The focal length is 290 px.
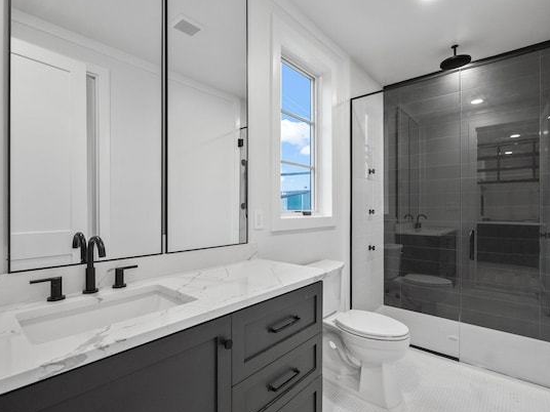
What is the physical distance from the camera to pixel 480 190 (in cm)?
230

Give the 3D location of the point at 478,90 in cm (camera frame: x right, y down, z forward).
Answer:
(164, -93, 228)

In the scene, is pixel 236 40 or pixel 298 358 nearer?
pixel 298 358

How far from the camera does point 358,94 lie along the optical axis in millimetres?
2846

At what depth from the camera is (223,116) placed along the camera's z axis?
5.40 feet

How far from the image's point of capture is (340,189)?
2.55m

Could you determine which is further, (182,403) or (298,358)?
(298,358)

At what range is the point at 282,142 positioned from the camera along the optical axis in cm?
217

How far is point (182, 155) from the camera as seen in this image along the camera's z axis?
4.84ft

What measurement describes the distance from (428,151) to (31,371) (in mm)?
2895

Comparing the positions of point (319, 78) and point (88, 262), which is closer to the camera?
point (88, 262)

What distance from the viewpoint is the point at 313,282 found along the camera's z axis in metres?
1.30

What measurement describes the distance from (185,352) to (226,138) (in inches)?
44.6

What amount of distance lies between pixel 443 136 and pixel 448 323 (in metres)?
1.61

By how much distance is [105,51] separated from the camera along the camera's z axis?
49.2 inches

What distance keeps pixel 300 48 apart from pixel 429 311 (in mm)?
2447

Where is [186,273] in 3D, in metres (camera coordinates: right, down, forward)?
(-0.42, 0.32, 1.41)

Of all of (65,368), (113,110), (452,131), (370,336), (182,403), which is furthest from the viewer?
(452,131)

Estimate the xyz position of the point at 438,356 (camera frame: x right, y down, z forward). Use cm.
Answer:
(132, 121, 228)

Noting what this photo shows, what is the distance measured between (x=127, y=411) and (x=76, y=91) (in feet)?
3.60

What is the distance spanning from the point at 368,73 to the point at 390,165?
102 centimetres

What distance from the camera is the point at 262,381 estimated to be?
3.52 ft

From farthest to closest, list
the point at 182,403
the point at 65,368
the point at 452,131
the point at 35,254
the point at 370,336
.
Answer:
the point at 452,131, the point at 370,336, the point at 35,254, the point at 182,403, the point at 65,368
